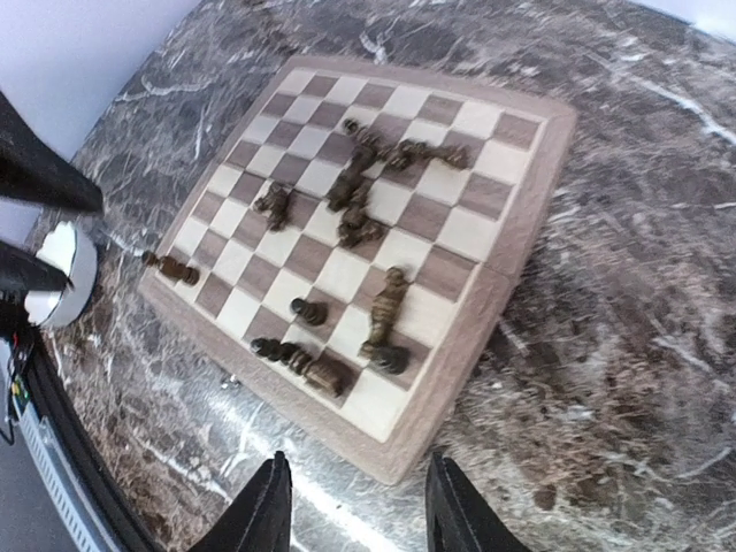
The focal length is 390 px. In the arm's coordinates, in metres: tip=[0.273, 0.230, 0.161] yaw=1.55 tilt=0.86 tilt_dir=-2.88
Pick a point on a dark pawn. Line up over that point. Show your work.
Dark pawn: at (389, 359)
Spot straight below the gripper: (432, 445)
Error right in the image ≈ -0.020 m
Error up in the image ≈ 0.051 m
Image right, in the arm's axes = (cos(yaw), sin(yaw)) = (cos(1.55), sin(1.55)) = (0.021, 1.000)
Image up, in the arm's axes = (-sin(yaw), cos(yaw)) = (-1.000, 0.021)
Move = error right × image right + error up × image up = -0.020 × (0.021, 1.000) + 0.051 × (-1.000, 0.021) = (-0.051, -0.019) m
Goal = tip + move = (0.273, 0.230) + (-0.051, -0.019) = (0.222, 0.211) m
Distance to move = √((-0.051)² + (-0.019)²) = 0.054 m
Lined up before moving (within 0.02 m)? 0.054 ≥ 0.02, so no
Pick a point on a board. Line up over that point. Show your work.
Board: at (461, 227)
Spot straight below the gripper: (432, 445)
Error right in the image ≈ 0.027 m
Error up in the image ≈ 0.132 m
Image right, in the arm's axes = (cos(yaw), sin(yaw)) = (cos(1.55), sin(1.55)) = (0.021, 1.000)
Image up, in the arm's axes = (-sin(yaw), cos(yaw)) = (-1.000, 0.021)
Move = error right × image right + error up × image up = 0.027 × (0.021, 1.000) + 0.132 × (-1.000, 0.021) = (-0.131, 0.030) m
Goal = tip + move = (0.273, 0.230) + (-0.131, 0.030) = (0.142, 0.260) m
Distance to move = √((-0.131)² + 0.030²) = 0.134 m
Lined up before moving (within 0.02 m)? 0.134 ≥ 0.02, so no
